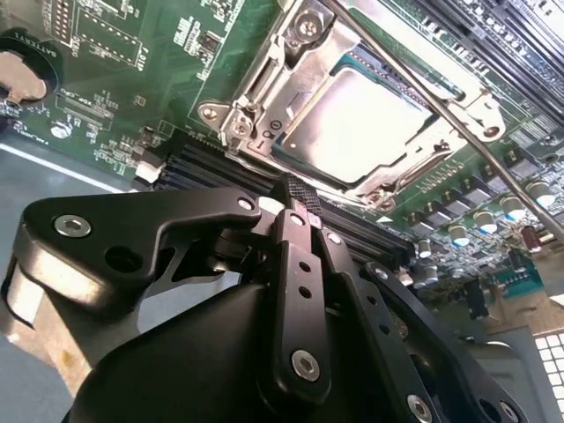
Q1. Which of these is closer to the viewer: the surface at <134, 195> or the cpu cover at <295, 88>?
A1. The surface at <134, 195>

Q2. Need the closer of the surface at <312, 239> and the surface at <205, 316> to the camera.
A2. The surface at <205, 316>

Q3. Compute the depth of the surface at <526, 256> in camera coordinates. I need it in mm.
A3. 194mm

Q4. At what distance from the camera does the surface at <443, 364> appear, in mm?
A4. 90mm

